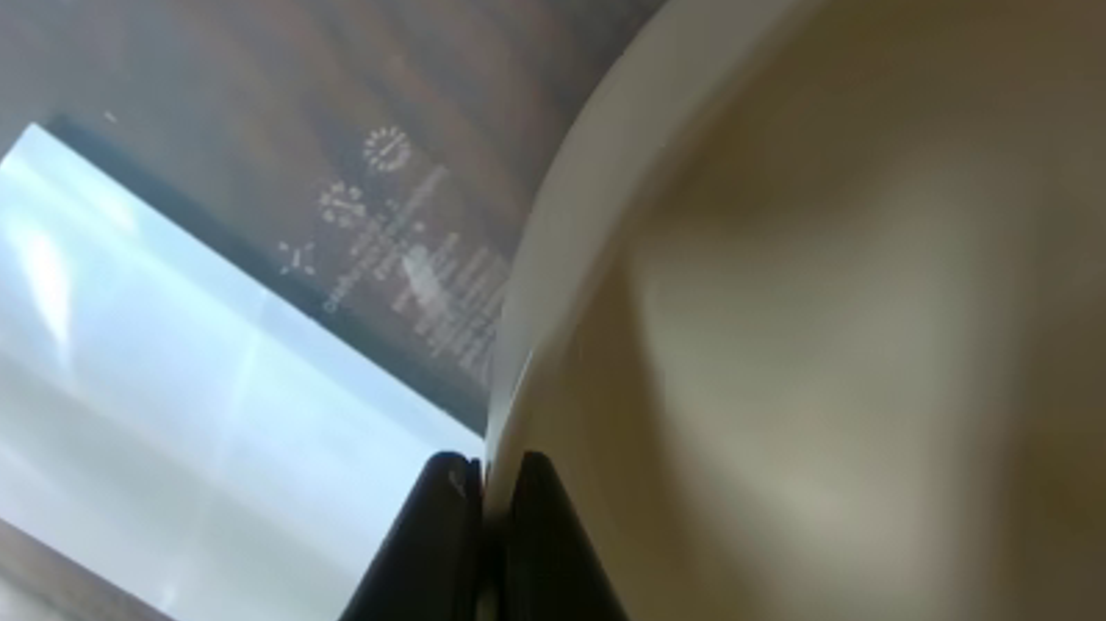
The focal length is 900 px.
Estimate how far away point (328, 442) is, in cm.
19.6
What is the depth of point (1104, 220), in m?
0.148
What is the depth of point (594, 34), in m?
0.188
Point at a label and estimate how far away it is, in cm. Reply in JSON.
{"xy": [142, 431], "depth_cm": 18.9}
